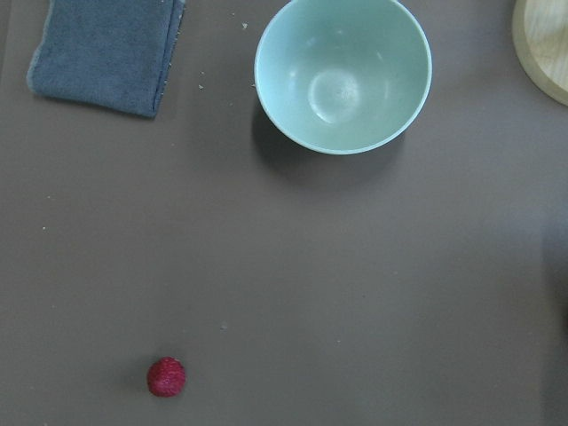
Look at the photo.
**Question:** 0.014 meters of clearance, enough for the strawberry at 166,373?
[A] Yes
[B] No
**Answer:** [B] No

